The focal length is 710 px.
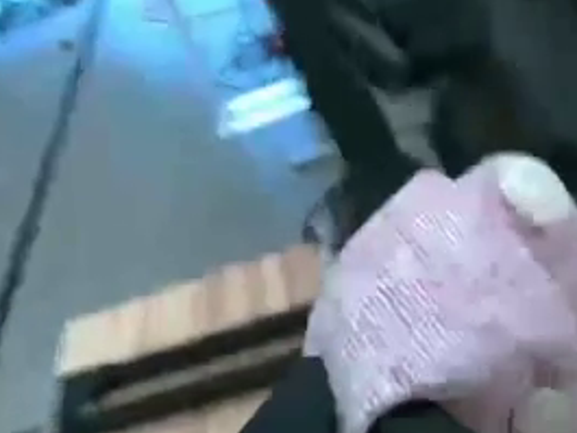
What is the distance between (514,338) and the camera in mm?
89

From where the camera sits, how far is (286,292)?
0.778 metres

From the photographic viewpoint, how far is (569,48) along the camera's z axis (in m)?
0.224

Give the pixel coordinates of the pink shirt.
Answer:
[447,323]

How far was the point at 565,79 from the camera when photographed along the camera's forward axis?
221 millimetres

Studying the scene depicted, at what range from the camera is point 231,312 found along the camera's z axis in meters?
0.787

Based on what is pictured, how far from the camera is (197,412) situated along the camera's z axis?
2.239ft

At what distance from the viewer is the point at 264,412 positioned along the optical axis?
8.3 centimetres

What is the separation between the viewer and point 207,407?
2.238ft
